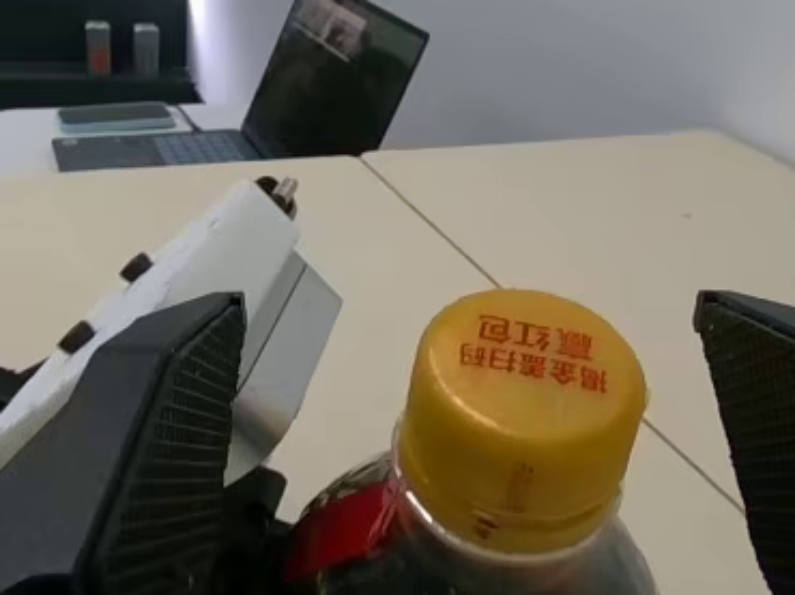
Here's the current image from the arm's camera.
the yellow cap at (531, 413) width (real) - 2.4 centimetres
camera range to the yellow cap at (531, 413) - 8.6 centimetres
